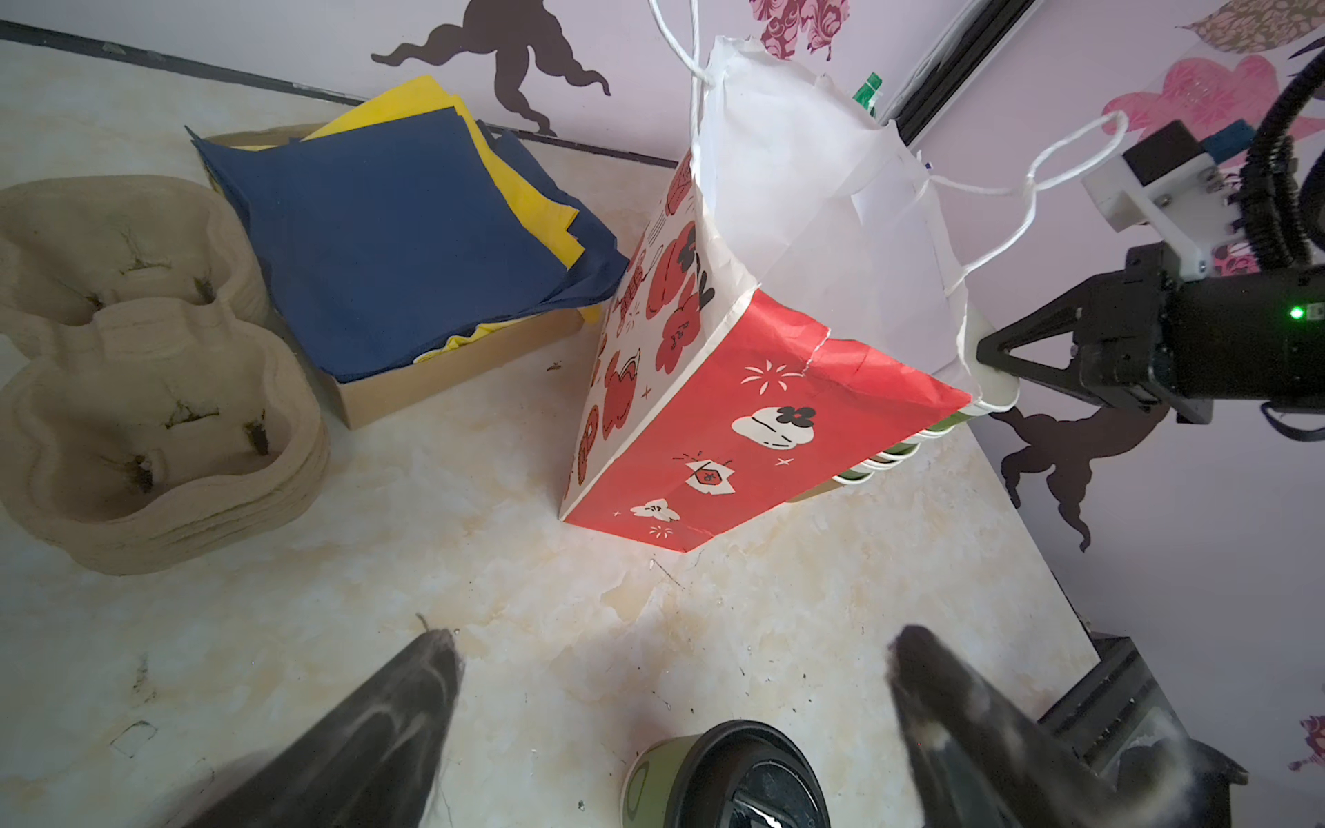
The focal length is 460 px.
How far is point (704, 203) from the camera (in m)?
0.176
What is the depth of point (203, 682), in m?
0.242
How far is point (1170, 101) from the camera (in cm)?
51.5
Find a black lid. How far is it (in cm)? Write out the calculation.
Position in the image: (747, 783)
Edge pixels: (678, 774), (813, 774)
Size in the image = 813 - 678 = 135 px
Real size ≈ 6.8 cm
Distance = focal length × real size / size in the image = 460 × 6.8 / 135 = 23.2 cm
